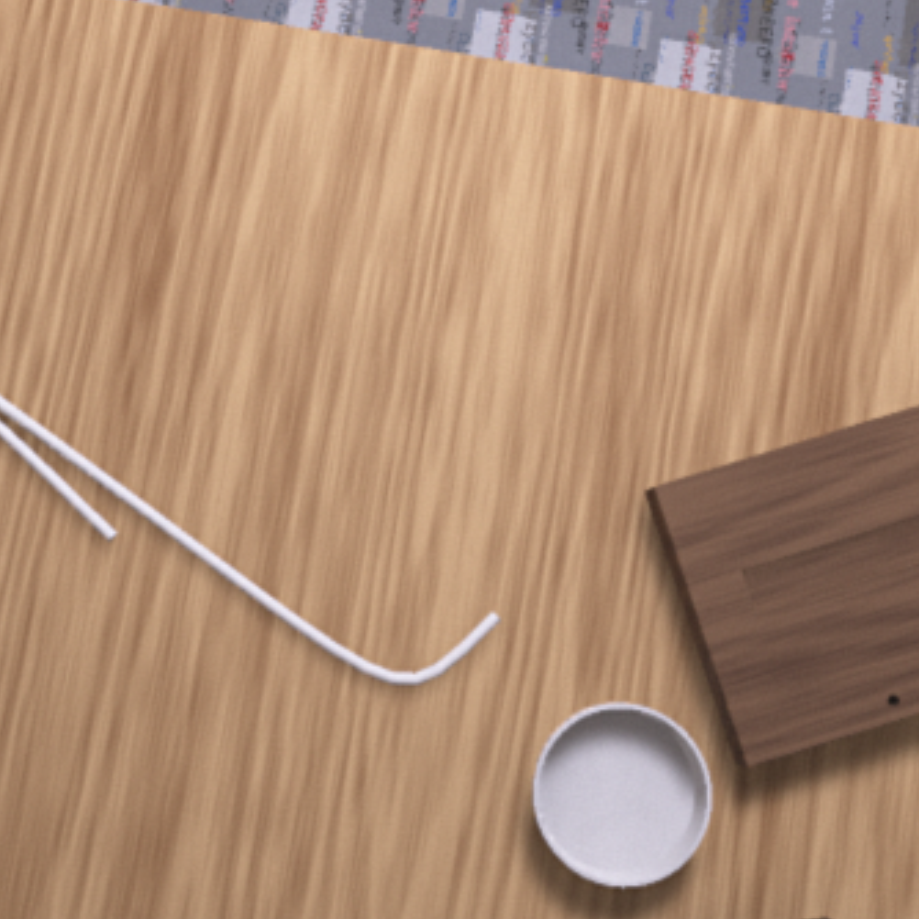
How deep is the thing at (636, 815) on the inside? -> approximately 0.019 meters
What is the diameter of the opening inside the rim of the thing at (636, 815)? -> approximately 0.075 meters
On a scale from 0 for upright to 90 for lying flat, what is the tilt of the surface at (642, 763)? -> approximately 90°
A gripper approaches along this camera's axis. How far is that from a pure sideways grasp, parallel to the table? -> approximately 83°
